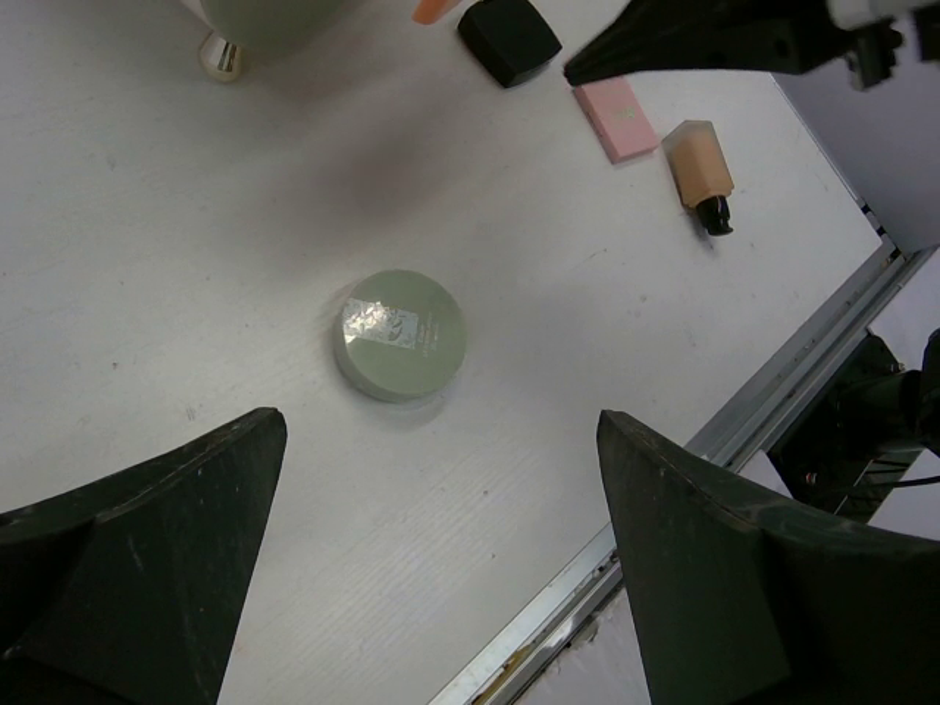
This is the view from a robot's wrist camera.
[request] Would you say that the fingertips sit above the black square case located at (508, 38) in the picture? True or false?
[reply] False.
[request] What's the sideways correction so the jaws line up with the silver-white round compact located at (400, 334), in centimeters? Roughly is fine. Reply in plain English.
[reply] To be in line with the silver-white round compact located at (400, 334), the fingertips should slide 3 centimeters left.
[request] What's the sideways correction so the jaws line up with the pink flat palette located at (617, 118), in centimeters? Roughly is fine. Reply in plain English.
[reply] To be in line with the pink flat palette located at (617, 118), the fingertips should slide 14 centimeters right.
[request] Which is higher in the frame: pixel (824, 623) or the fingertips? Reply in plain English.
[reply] In the frame, the fingertips appear higher than pixel (824, 623).
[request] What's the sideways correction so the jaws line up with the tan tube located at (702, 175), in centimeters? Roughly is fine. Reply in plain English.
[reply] To be in line with the tan tube located at (702, 175), the fingertips should slide 21 centimeters right.
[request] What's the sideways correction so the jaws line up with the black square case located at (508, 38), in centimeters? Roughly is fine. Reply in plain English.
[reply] To be in line with the black square case located at (508, 38), the fingertips should slide 4 centimeters right.
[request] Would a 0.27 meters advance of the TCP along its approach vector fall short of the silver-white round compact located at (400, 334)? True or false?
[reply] False.
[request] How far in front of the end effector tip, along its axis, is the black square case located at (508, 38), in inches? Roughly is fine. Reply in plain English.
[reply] Ignoring sideways offset, the black square case located at (508, 38) is ahead of the fingertips along the tool axis by 15 inches.
